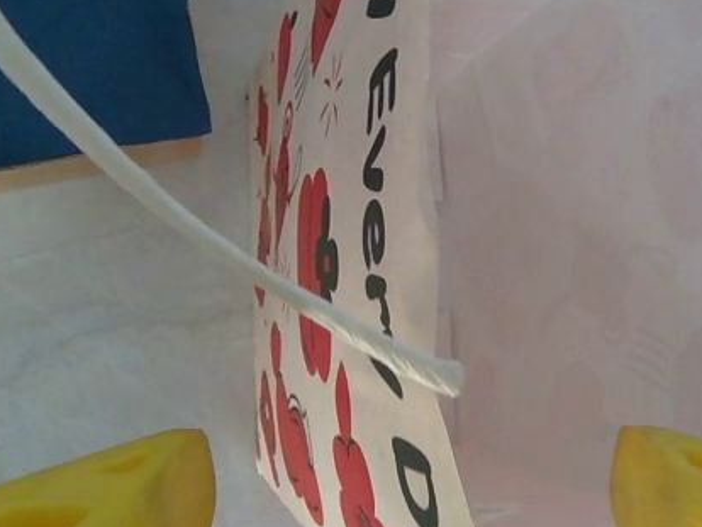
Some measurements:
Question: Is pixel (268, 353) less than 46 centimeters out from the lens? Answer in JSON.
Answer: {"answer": true}

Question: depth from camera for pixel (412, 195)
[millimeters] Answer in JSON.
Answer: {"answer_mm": 109}

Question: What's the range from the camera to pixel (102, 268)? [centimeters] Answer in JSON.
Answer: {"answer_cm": 34.1}

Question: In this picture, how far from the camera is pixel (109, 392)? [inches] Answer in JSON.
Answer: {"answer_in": 13.3}

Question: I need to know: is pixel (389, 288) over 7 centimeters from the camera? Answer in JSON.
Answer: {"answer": true}

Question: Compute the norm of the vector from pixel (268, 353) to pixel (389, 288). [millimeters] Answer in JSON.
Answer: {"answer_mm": 157}

